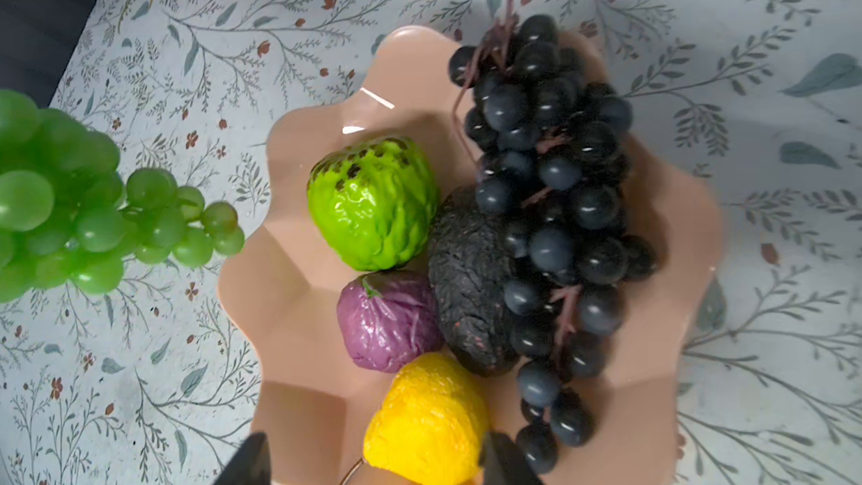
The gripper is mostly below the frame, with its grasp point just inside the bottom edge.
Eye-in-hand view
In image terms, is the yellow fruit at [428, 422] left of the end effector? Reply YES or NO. NO
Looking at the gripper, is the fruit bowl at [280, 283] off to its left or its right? left
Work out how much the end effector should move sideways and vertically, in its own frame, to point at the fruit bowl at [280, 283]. 2.6 in left / 3.5 in down
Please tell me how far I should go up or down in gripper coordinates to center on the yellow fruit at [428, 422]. 3.4 in down
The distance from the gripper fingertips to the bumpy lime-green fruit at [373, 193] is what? roughly 5.9 in
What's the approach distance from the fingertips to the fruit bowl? roughly 6.9 in
